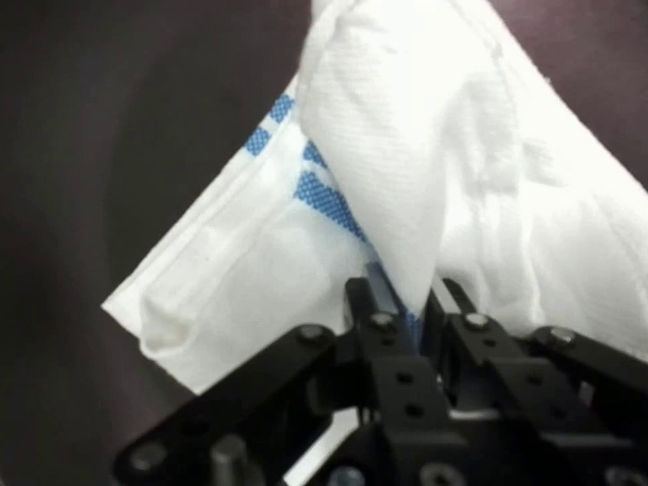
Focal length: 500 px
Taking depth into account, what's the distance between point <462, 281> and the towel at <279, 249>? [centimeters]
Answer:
Approximately 6.0 cm.
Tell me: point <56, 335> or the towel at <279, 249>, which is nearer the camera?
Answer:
The towel at <279, 249>.
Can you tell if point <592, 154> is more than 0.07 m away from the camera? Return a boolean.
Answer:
True
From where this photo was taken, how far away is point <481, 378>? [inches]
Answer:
Approximately 4.4 in.
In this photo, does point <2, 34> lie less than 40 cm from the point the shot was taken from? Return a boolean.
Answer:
True
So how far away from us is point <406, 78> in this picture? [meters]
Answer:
Approximately 0.141 m.
